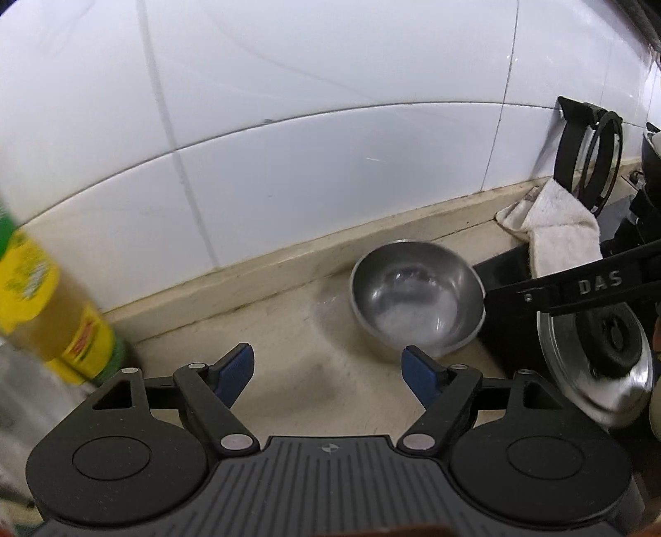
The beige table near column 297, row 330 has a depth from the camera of 280 mm.
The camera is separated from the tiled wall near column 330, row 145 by 231 mm.
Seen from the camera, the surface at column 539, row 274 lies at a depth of 293 mm.
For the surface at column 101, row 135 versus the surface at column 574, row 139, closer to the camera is the surface at column 101, row 135.
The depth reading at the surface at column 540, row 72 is 243 mm.
